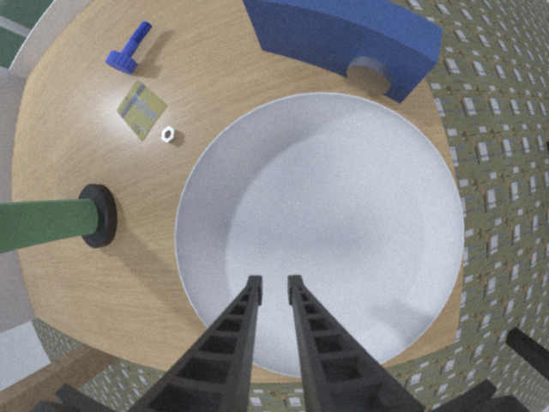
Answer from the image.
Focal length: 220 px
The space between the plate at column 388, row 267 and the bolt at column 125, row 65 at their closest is 8 in.
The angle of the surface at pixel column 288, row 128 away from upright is 60 deg.
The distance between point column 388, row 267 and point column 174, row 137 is 10 in.
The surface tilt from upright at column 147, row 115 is 90 deg.
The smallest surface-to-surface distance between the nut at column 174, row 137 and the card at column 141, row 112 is 1 in.
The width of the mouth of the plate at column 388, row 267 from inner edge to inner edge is 10 in.
